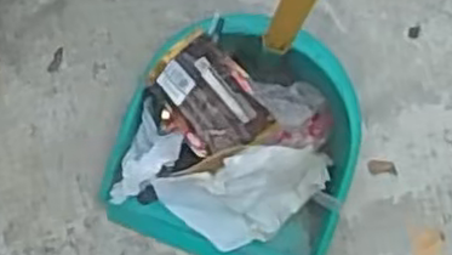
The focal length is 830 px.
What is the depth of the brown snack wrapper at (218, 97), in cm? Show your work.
Edges: (172, 47), (259, 143)
Actual span ≈ 15.0 cm
Span in the image = √((259 - 172)² + (143 - 47)²) = 130 px
Depth = focal length × actual span / span in the image = 830 × 15.0 / 130 = 95.8 cm
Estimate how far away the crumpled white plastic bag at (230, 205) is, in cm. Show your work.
Edges: (168, 211), (327, 157)
Actual span ≈ 19.3 cm
Span in the image = √((327 - 168)² + (211 - 157)²) = 168 px
Depth = focal length × actual span / span in the image = 830 × 19.3 / 168 = 95.4 cm
